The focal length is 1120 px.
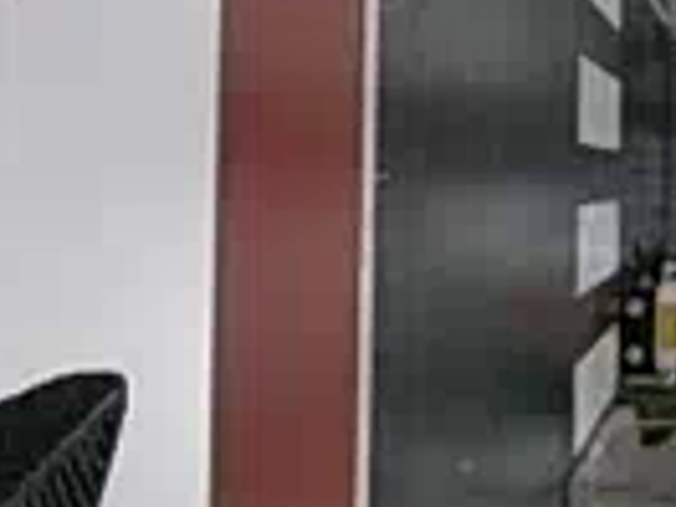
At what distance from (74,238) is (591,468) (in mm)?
6808

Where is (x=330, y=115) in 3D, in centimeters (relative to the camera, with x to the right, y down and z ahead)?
(-1.1, -35.7, 289.2)

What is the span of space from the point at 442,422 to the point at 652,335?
5.03 meters

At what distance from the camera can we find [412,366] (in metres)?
3.67

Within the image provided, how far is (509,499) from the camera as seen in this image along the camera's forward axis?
507.3 centimetres

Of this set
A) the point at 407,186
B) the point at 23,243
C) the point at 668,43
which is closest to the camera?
the point at 23,243

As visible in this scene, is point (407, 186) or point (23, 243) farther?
point (407, 186)

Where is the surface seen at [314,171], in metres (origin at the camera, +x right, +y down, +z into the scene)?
(-0.047, -0.207, 2.813)

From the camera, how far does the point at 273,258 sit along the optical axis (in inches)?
103.32

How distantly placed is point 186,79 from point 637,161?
9.62 m

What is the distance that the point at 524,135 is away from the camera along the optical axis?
517.3cm

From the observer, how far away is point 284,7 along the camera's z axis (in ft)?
8.49

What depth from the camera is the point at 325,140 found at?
2876mm

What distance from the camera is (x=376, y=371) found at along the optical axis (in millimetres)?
3339

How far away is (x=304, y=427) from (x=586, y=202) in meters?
4.64

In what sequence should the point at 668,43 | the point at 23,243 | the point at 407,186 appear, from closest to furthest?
the point at 23,243 < the point at 407,186 < the point at 668,43

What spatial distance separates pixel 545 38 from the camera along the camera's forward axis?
5.56m

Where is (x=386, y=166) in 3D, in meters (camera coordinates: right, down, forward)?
(0.153, -0.260, 3.323)

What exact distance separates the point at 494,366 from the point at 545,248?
1193 millimetres

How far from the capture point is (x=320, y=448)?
2.93m

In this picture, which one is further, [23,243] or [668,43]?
[668,43]

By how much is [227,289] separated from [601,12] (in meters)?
5.82
